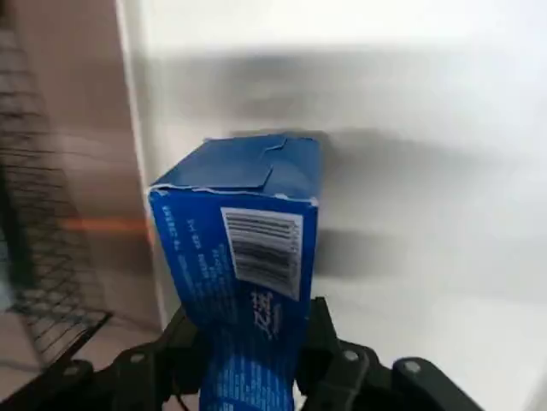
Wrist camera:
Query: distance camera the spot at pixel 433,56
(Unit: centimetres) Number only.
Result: 15.1
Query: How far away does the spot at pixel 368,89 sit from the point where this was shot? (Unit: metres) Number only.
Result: 0.163
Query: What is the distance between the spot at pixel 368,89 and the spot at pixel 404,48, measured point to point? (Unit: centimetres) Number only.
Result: 2.3
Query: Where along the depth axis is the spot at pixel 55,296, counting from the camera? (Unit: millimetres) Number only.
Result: 294
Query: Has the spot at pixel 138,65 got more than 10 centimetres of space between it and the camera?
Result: yep
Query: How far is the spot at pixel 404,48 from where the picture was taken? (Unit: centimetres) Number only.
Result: 15.2
